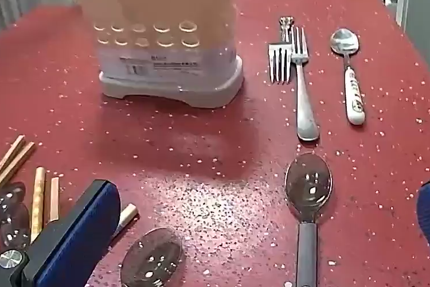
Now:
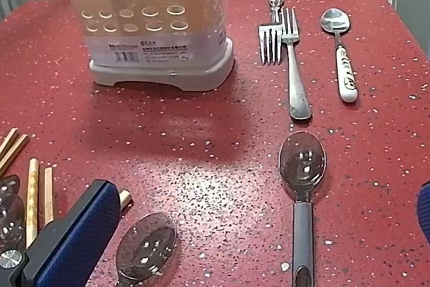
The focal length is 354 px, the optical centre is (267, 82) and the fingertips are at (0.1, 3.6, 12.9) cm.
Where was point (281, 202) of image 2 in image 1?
[287, 222]
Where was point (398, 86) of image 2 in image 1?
[405, 109]
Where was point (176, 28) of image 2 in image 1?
[187, 45]
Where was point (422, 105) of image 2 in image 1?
[428, 129]
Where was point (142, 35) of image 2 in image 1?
[153, 50]
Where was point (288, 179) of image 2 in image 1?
[294, 199]
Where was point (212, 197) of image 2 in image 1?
[218, 214]
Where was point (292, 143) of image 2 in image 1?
[299, 163]
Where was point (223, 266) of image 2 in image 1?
[227, 282]
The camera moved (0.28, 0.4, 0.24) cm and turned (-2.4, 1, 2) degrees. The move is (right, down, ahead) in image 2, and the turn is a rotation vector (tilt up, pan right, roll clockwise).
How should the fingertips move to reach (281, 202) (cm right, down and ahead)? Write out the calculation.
Match in image 1: (287, 222)
Lens distortion: small
Corrected for the turn = (287, 222) rotated by (2.4, -1, -2) degrees = (285, 204)
Shift in x = 285 - 281 = 4 px, too small to triangulate
Depth ≈ 21.9 cm
Right of the camera ≈ 0.9 cm
Down from the camera ≈ 7.7 cm
Offset = (right, down, depth) - fingertips = (0.9, 7.7, 21.9) - (0.1, 3.6, 12.9) = (0.8, 4.1, 9.0) cm
Between the fingers? no
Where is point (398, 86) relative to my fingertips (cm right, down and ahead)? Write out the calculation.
Match in image 1: (405, 109)
Lens distortion: small
Corrected for the turn = (405, 109) rotated by (2.4, -1, -2) degrees = (398, 89)
Shift in y = 89 - 86 = 3 px, too small to triangulate
Depth ≈ 31.5 cm
Right of the camera ≈ 12.3 cm
Down from the camera ≈ 0.3 cm
Offset = (right, down, depth) - fingertips = (12.3, 0.3, 31.5) - (0.1, 3.6, 12.9) = (12.2, -3.3, 18.6) cm
Between the fingers? no
